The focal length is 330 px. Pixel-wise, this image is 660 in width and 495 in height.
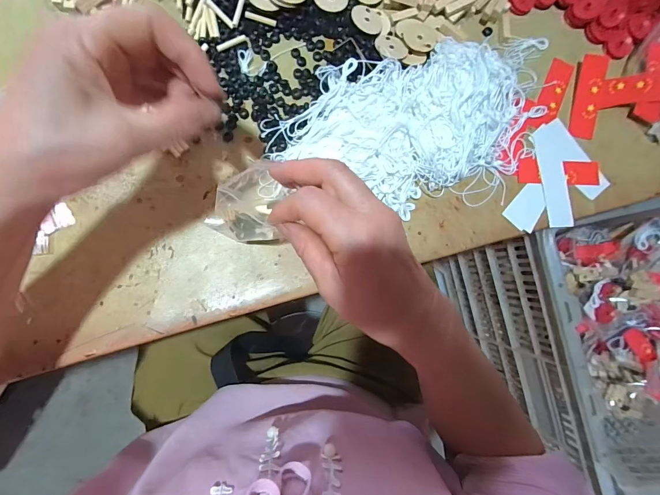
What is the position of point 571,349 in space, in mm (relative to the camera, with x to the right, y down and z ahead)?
(315, 133, 431)

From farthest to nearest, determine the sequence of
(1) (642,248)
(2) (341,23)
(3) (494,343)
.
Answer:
(3) (494,343) → (1) (642,248) → (2) (341,23)

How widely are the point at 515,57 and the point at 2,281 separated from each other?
1.588ft

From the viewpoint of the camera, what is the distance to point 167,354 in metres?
0.409

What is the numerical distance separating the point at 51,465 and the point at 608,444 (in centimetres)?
128.9

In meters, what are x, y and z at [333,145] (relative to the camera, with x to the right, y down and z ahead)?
(0.004, -0.096, 0.312)

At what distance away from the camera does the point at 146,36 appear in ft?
0.582

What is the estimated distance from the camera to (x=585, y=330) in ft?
1.620

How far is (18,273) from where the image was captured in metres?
0.209

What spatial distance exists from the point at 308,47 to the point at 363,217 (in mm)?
246

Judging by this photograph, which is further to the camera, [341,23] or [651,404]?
[651,404]

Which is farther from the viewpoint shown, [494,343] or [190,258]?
[494,343]

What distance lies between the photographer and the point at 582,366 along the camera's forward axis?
42.3cm

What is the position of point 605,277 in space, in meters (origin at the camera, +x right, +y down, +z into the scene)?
(0.397, 0.043, 0.477)

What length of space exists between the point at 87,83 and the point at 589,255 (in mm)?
615

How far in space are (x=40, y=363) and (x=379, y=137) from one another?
359 millimetres

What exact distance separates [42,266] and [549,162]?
50.4 centimetres

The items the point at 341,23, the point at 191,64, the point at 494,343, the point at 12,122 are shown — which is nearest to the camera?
the point at 12,122

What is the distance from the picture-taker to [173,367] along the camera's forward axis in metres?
0.406

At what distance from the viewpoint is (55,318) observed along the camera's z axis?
11.53 inches

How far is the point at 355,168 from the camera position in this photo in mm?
307

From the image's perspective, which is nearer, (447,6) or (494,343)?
(447,6)

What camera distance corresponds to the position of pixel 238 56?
0.327 m
